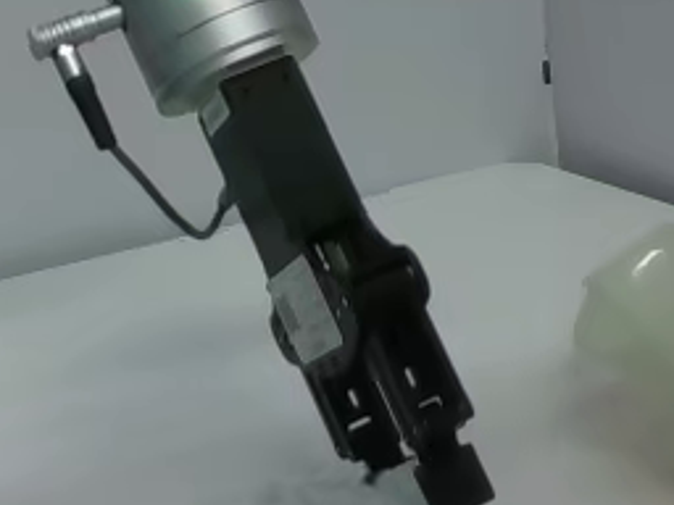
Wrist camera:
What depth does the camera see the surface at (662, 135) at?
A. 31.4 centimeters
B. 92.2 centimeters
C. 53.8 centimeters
B
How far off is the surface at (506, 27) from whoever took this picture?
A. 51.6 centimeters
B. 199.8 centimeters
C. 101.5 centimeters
C
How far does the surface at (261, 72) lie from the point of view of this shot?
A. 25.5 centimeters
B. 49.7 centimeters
B
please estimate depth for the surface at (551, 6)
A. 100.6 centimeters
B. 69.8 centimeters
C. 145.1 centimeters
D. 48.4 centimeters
A
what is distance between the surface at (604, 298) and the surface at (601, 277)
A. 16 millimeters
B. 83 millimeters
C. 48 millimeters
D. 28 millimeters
A
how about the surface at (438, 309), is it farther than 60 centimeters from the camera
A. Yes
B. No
A
